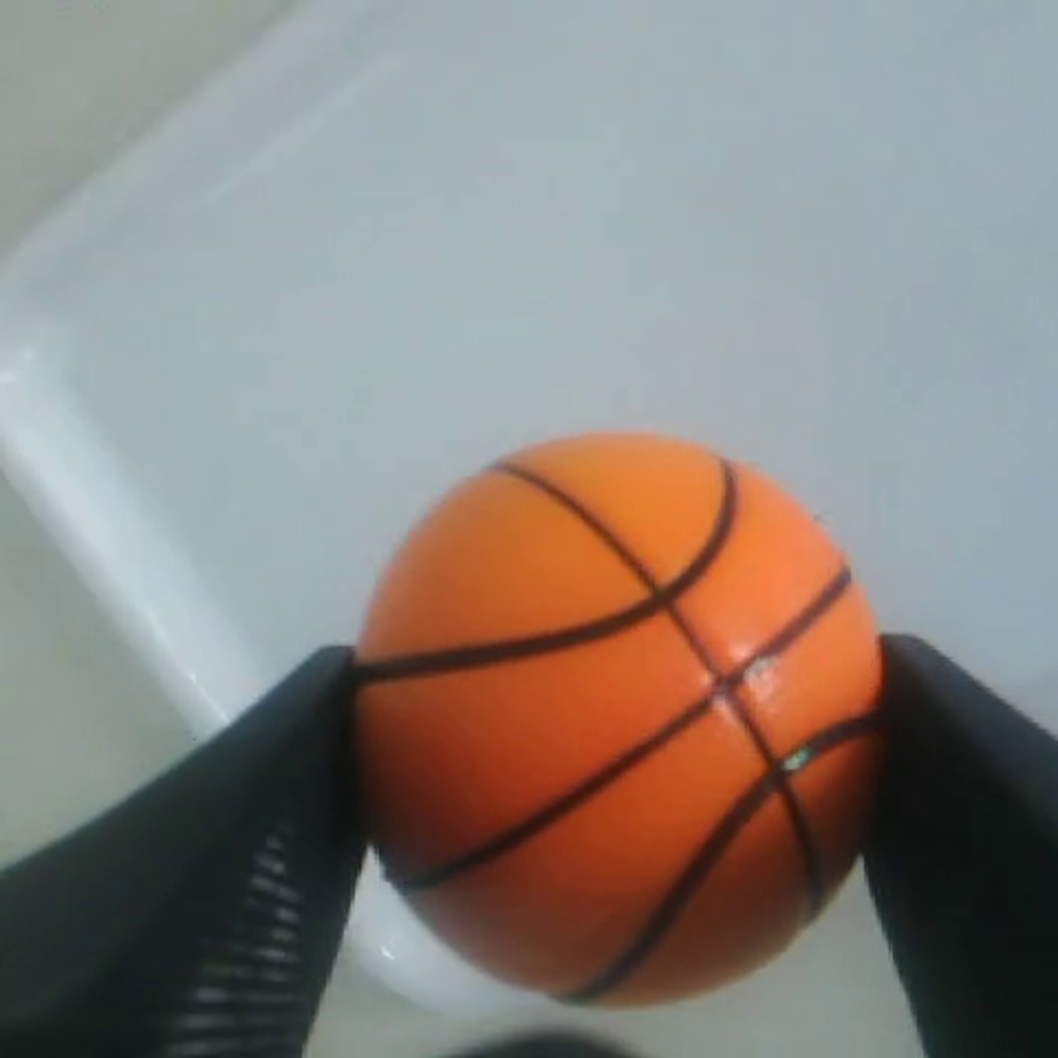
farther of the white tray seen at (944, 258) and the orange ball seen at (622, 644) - The white tray.
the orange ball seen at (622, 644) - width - 5.0 centimetres.
